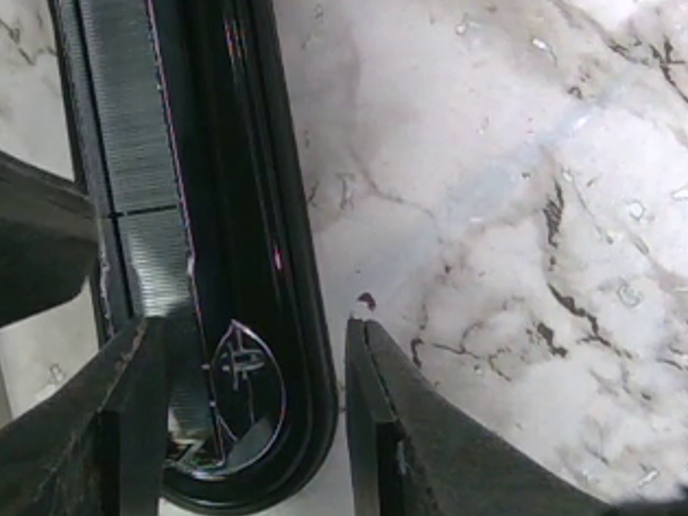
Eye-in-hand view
Calculate the distance from the point at <79, 254> to the point at <309, 7>. [millimeters] Just the number. Answer: 87
From this vantage point, how far off is the point at <309, 7> (millimeters)? Just the number. Answer: 163
What distance is the point at <79, 254> from the camera at (millimeters)? Just the number. Answer: 90
Give the depth of the point at <558, 97> relative to the camera. [millimeters] Just the number. Answer: 157
Is the camera more than 40 millimetres away from the point at <97, 429>? Answer: yep
Estimate how far from the lens the point at <599, 364> is. [millimeters] Just the number. Answer: 161
